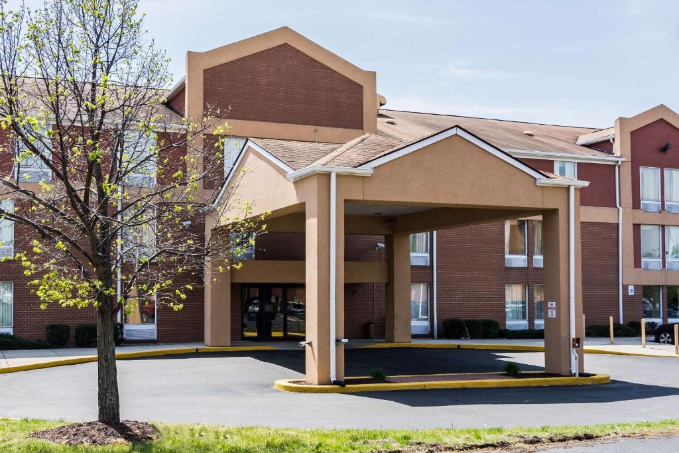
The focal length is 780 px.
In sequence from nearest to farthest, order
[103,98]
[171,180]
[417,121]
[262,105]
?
[103,98] → [171,180] → [262,105] → [417,121]

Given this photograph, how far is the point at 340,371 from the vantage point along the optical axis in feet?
54.4

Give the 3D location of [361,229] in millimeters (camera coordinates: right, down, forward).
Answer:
(732, 90, 26609)

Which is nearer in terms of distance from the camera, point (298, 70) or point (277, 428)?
point (277, 428)

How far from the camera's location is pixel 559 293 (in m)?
18.7

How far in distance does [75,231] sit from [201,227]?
1529cm

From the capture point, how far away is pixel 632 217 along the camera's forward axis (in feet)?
113

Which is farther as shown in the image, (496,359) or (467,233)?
(467,233)

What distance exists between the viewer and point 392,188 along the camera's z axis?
1731 cm

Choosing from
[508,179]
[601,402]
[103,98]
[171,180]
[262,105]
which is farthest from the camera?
[262,105]

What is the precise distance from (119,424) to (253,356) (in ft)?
39.8

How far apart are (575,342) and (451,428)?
8057 millimetres

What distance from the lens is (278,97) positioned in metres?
28.5

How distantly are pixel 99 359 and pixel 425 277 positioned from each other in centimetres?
2135

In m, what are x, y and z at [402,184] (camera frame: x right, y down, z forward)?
(1.41, -0.93, 17.44)

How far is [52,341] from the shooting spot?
2473 centimetres

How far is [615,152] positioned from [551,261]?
17638 millimetres

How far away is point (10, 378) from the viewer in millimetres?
17969

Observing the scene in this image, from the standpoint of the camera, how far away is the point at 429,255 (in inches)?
1232

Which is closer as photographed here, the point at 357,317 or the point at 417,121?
the point at 357,317

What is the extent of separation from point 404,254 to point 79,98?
18.3 m

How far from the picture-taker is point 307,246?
17.2 metres

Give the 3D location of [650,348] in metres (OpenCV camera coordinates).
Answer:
(10.79, 4.23, 27.17)
